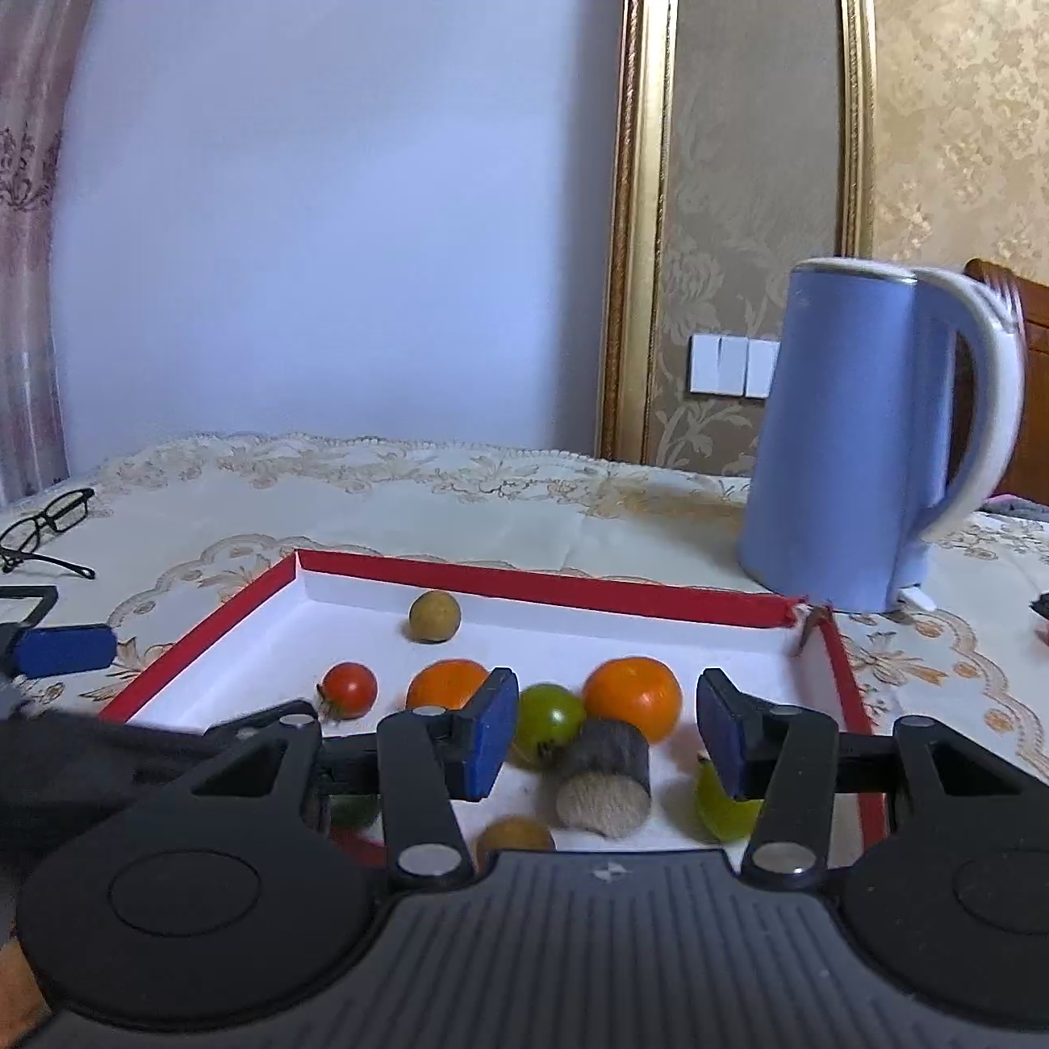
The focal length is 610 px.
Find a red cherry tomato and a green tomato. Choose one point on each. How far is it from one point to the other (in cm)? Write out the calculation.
Red cherry tomato: pixel (348, 690), depth ~ 24.9 cm
Green tomato: pixel (549, 715), depth ~ 23.5 cm
Offset in the image plane ~ 9.4 cm
Depth offset = 24.9 - 23.5 = 1.4 cm
Total distance = sqrt(offset in the image plane**2 + depth offset**2) = sqrt(9.4**2 + 1.4**2) = 9.5 cm
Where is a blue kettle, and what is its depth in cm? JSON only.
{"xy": [850, 497], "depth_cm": 36.5}
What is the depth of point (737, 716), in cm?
10.1
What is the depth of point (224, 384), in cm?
94.9
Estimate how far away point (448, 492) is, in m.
0.55
